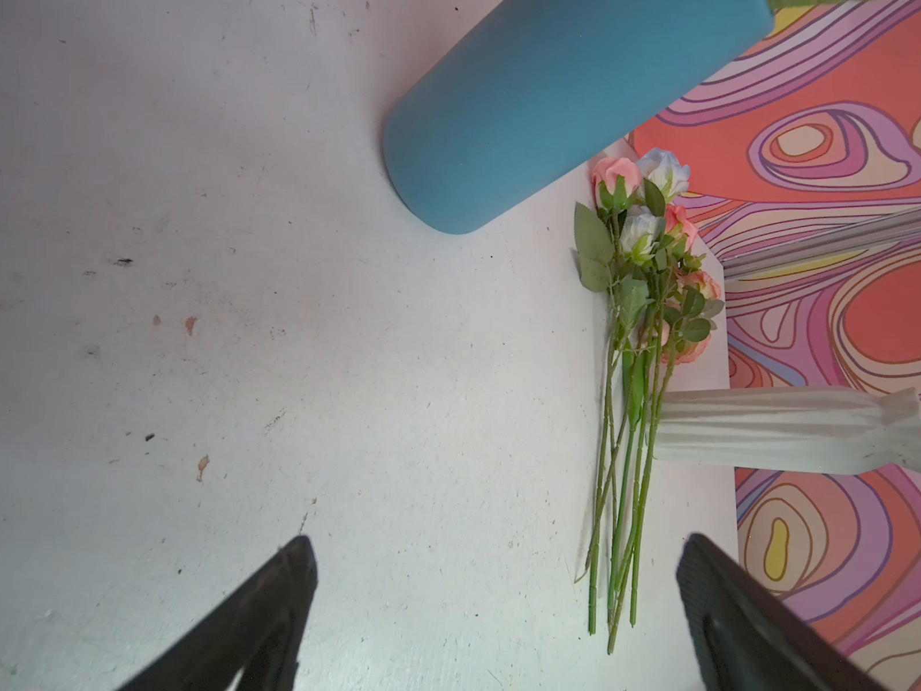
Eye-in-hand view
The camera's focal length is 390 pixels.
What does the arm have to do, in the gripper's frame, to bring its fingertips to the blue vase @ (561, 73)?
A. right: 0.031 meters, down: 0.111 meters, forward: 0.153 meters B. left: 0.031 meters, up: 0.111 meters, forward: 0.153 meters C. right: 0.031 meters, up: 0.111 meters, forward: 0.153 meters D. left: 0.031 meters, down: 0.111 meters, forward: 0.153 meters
C

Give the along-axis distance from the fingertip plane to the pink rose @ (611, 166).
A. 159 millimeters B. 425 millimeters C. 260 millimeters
B

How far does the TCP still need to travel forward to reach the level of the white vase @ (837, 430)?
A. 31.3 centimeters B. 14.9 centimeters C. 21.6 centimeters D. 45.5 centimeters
C

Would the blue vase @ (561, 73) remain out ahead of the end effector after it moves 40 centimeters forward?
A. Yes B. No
B

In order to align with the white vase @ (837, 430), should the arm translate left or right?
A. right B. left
A

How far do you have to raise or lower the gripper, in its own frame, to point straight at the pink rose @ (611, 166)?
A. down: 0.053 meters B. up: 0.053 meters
B

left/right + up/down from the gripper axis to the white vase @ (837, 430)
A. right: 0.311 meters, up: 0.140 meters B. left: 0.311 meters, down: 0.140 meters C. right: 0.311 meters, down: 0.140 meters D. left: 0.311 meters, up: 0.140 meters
C

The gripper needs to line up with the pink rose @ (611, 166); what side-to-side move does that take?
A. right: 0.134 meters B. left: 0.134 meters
A

